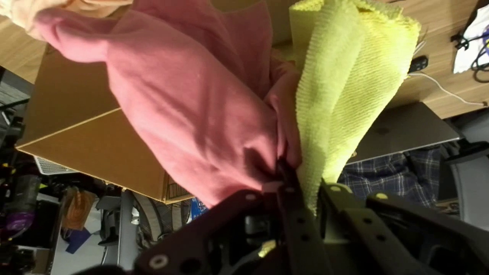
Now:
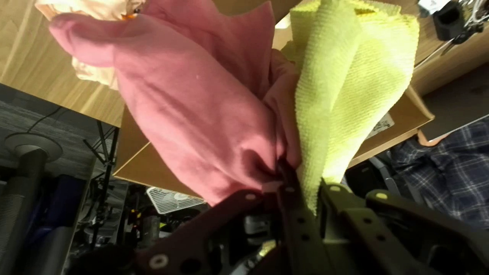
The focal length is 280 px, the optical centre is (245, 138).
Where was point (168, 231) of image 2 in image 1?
[49, 194]
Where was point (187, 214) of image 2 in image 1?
[76, 179]
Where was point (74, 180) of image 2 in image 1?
out of view
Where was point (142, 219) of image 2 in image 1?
[17, 176]
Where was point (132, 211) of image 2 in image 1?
[5, 165]
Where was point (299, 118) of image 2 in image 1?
moved
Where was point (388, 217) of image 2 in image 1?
on the gripper
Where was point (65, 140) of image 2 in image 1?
out of view
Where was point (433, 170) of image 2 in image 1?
hidden
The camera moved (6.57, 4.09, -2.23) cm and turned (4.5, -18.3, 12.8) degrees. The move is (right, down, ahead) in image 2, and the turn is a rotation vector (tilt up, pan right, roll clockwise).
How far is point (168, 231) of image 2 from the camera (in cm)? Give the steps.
Match in image 1: (49, 194)
Lens distortion: small
Without the rotation = (49, 194) rotated by (-4.5, 18.3, -12.8) degrees = (174, 236)
Parallax in x = 174 - 168 = 6 px, too small to triangulate
Estimated depth ~ 295.9 cm
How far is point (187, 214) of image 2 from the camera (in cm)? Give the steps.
Match in image 1: (76, 179)
Lens distortion: small
Without the rotation = (76, 179) rotated by (-4.5, 18.3, -12.8) degrees = (193, 219)
Parallax in x = 193 - 187 = 6 px, too small to triangulate
Estimated depth ~ 290.9 cm
